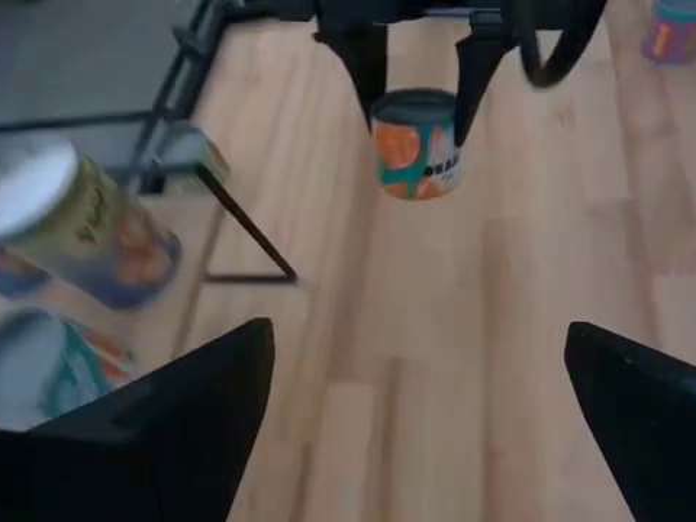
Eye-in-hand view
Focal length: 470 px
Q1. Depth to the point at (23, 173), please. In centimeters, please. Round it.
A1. Roughly 27 cm.

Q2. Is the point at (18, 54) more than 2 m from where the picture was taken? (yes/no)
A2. Yes.

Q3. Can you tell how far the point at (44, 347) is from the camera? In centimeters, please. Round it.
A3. 26 cm, roughly.

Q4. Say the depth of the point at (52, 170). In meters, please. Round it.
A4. The point at (52, 170) sits about 0.26 m away.

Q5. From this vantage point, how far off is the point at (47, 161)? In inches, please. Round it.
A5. Close to 10 in.

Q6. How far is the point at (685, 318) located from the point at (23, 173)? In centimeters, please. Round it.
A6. Around 46 cm.

